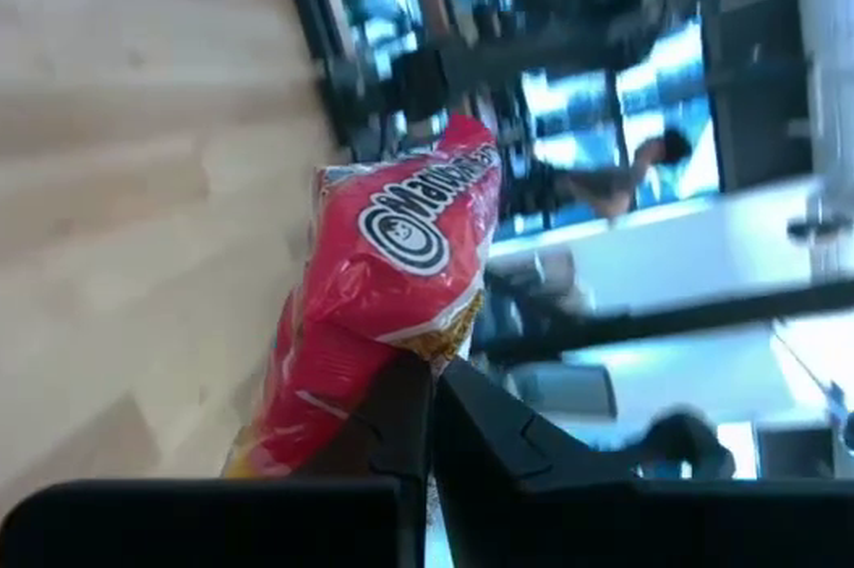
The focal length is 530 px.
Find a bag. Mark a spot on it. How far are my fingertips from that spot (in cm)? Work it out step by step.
Where the fingertips would meet: pixel (432, 373), depth ≈ 11.0 cm
Bag: pixel (384, 301), depth ≈ 9.6 cm
Ahead = object depth − fingertip depth = 9.6 − 11.0 = -1.4 cm
Right of the fingertips ≈ -1.0 cm
Down from the fingertips ≈ -1.5 cm
Straight-line distance = √(ahead² + right² + down²) = √((-1.4)² + (-1.0)² + (-1.5)²) = 2.3 cm
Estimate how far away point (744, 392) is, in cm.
366.6
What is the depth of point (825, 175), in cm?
335.7
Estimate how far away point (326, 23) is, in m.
0.640
